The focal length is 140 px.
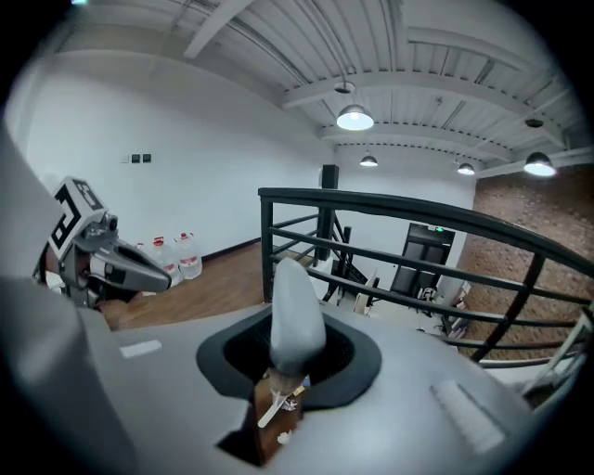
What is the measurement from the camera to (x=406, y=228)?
4.425 metres

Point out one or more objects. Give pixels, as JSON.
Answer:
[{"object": "white broom handle", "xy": [270, 413]}]

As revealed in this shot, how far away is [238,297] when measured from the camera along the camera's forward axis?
1.231m

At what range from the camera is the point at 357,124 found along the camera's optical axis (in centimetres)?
156.4

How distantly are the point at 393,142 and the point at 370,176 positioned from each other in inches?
58.61

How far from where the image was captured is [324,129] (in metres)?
3.583

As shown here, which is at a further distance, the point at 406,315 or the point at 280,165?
the point at 406,315

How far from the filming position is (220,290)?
1.287 meters

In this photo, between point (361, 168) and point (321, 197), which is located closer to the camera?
point (321, 197)

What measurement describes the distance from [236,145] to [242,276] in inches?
72.35

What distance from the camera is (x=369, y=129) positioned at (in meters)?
2.927

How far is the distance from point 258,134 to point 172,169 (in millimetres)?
1477

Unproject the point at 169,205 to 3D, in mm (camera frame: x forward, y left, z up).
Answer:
(1266, 1404, 325)

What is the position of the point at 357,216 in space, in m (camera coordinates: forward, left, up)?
(5.297, -2.589, 0.703)

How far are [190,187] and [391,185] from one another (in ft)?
18.969

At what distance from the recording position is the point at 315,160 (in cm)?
379.1

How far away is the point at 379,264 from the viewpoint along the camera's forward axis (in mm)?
5207

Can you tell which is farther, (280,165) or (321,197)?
(280,165)
